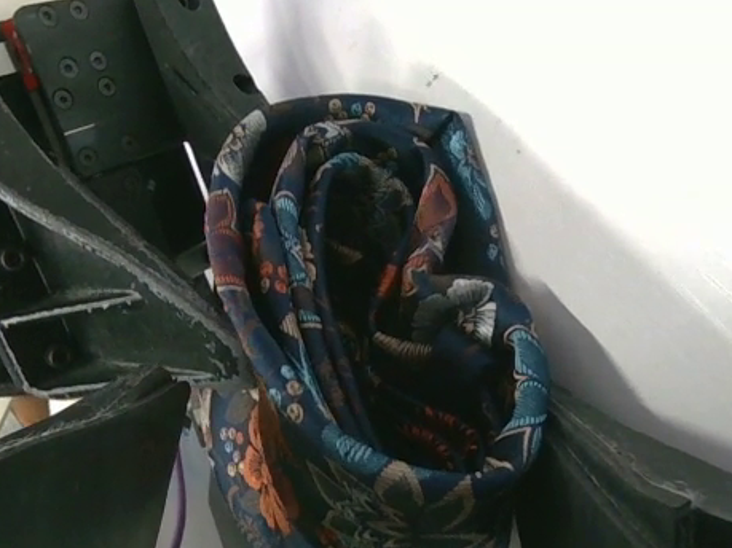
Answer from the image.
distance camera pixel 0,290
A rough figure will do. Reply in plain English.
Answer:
The distance from the camera to pixel 0,290 is 18 cm.
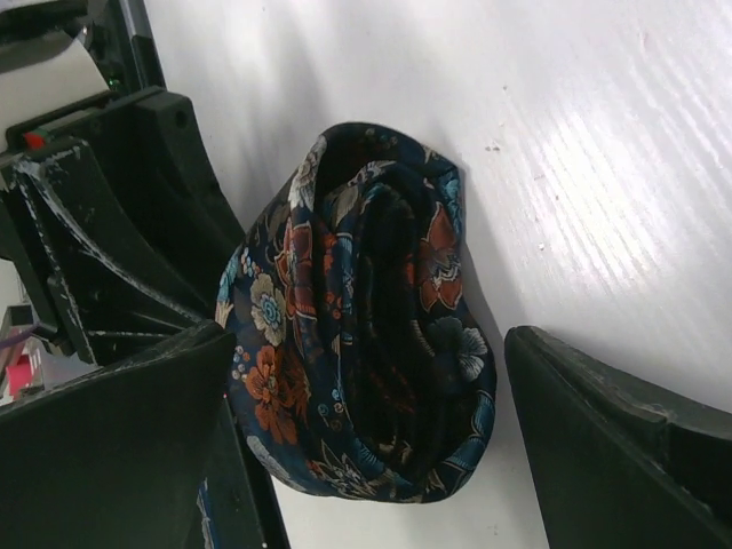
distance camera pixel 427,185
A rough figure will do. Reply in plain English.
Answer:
The distance from the camera to pixel 427,185 is 16 cm.
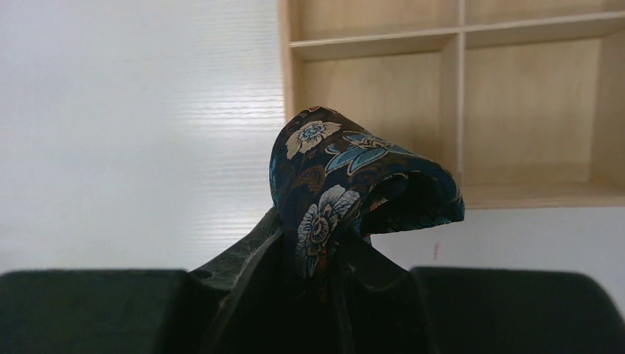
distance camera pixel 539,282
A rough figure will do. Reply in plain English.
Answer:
The distance from the camera to pixel 539,282 is 3 cm.
